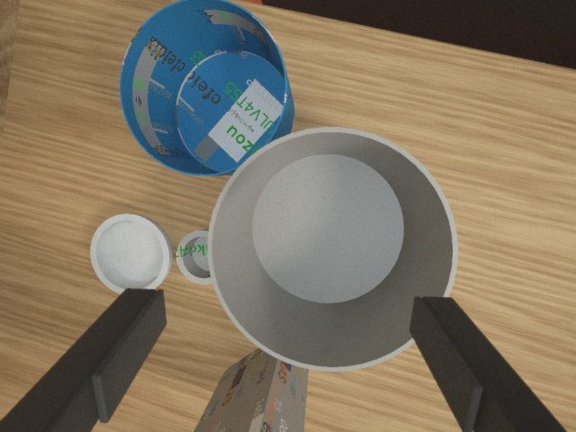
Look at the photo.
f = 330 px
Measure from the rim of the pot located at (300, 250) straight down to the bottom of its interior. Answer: 8.2 centimeters
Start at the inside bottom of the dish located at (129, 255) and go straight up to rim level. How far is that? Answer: 1.3 centimeters
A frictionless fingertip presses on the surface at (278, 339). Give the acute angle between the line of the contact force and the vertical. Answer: 89 deg
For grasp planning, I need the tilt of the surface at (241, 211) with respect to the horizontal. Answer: 86 deg
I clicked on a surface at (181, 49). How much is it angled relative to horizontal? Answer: 88 deg
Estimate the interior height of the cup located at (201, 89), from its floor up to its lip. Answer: 6.9 centimeters
